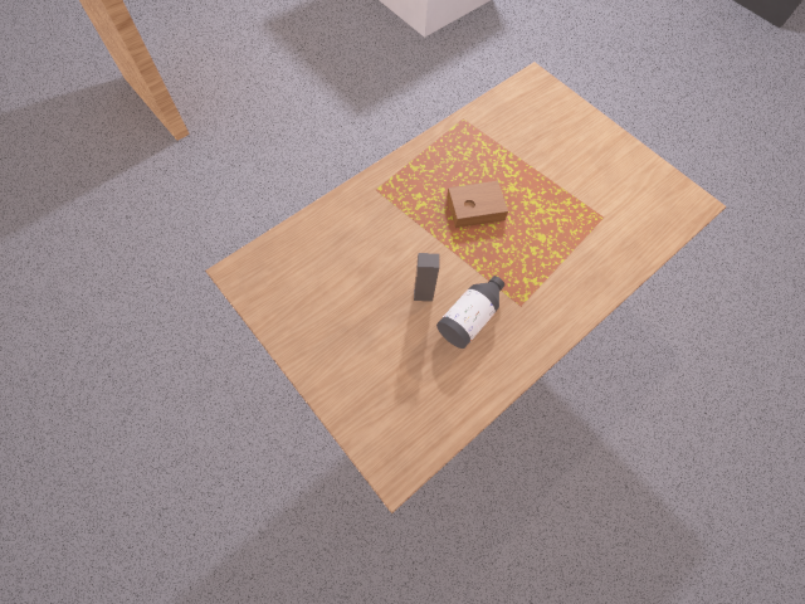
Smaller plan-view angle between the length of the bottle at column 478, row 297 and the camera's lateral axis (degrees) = 49
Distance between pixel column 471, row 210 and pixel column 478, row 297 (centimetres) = 22
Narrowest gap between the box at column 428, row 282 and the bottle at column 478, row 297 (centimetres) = 4
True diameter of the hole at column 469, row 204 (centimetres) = 2
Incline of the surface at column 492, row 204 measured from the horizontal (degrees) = 0
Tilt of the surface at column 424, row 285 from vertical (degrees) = 0
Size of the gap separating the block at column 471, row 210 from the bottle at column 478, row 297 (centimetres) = 14
